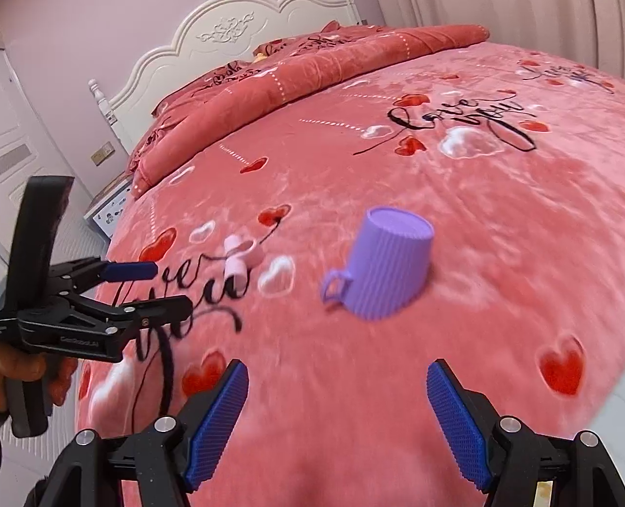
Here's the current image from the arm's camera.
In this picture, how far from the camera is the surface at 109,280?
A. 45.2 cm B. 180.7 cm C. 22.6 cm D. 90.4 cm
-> C
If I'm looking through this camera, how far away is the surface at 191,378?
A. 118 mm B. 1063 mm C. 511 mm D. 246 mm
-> D
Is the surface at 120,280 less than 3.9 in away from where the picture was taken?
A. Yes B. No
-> B
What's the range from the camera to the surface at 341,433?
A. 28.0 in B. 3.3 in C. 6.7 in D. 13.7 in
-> C
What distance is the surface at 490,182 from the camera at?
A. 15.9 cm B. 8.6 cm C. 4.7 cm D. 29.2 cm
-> D
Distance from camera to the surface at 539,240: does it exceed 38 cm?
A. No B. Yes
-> A
